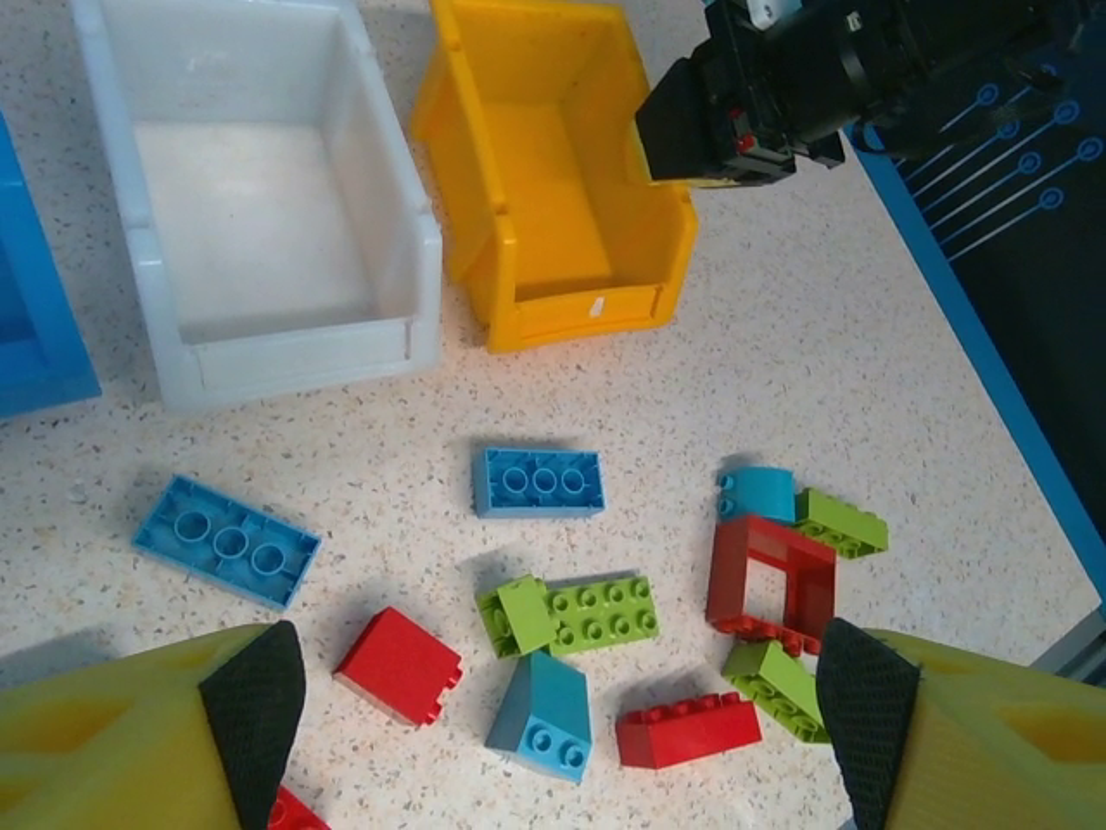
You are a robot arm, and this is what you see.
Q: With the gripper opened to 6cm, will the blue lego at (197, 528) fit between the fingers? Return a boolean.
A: True
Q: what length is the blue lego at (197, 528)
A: Approximately 6.3cm
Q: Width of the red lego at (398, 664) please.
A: Approximately 4.1cm
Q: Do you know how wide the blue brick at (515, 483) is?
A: Approximately 3.3cm
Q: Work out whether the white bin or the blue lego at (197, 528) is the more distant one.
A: The white bin
